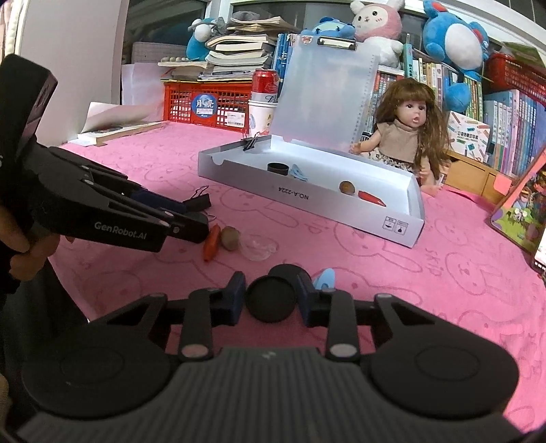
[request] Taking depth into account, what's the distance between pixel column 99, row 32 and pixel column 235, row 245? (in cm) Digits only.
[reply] 74.6
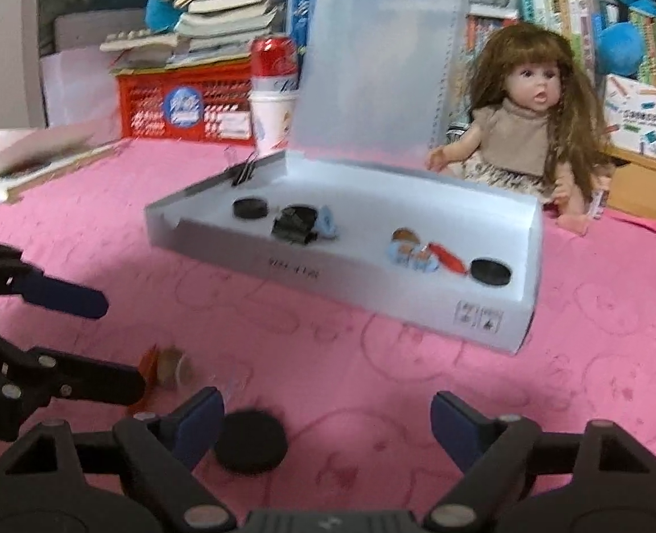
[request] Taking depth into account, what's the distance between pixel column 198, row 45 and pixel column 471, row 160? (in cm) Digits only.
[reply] 48.7
